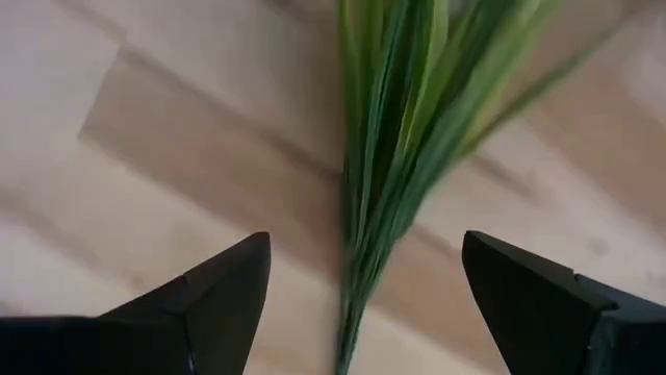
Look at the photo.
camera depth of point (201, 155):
0.126m.
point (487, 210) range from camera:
0.140m.
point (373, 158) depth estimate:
0.123m.
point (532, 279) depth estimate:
0.074m.
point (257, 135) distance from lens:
0.124m.
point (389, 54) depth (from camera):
0.110m.
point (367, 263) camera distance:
0.142m.
